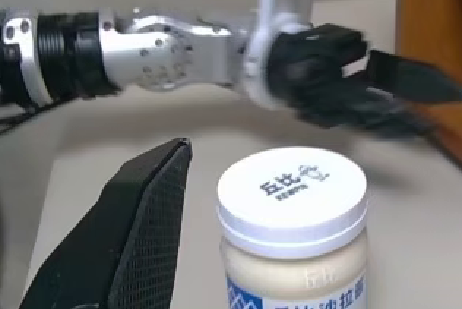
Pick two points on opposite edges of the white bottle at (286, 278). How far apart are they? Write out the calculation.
Real span: about 5.0 cm
Endpoints: (227, 280), (364, 276)
Span in the image = sqrt((364 - 227)^2 + (280 - 276)^2) = 137 px
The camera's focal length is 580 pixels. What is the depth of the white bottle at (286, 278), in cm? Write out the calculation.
Distance from the camera = focal length * real span / span in the image = 580 * 5.0 / 137 = 21.2 cm
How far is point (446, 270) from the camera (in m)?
0.29
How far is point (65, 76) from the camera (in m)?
0.37
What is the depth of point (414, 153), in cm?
40.6
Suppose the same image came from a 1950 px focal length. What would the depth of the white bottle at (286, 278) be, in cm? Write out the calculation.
Distance from the camera = focal length * real span / span in the image = 1950 * 5.0 / 137 = 71.2 cm
